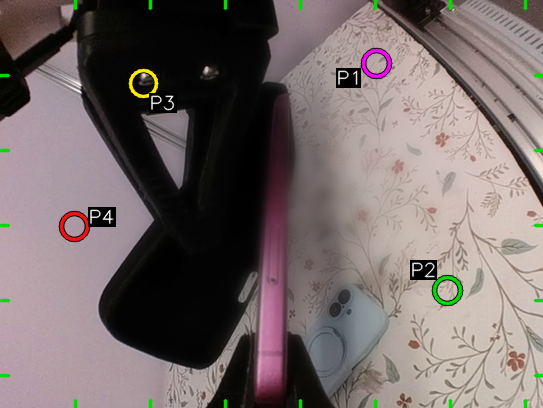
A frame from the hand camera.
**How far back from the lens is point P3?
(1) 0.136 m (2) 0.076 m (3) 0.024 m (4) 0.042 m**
(2) 0.076 m

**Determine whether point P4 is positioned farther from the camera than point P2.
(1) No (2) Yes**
(2) Yes

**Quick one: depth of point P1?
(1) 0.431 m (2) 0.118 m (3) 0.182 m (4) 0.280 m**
(1) 0.431 m

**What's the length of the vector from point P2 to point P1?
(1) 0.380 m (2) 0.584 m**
(1) 0.380 m

